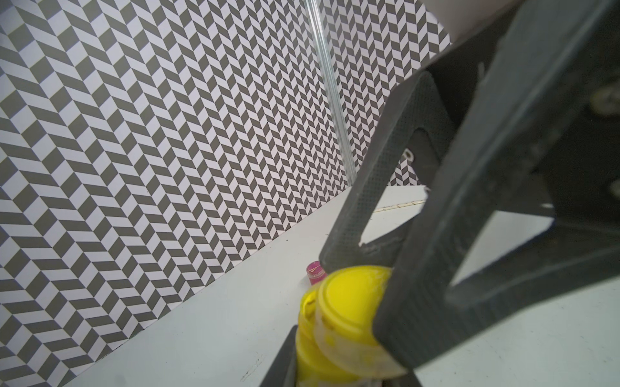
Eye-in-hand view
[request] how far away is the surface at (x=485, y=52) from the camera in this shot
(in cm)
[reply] Looks like 7.0 cm.
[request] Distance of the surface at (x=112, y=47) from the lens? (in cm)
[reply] Close to 37.1 cm.
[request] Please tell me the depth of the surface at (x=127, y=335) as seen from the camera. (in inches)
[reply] About 16.3 in.
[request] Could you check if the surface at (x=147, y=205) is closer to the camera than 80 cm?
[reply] yes
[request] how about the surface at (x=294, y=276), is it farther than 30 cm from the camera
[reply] yes
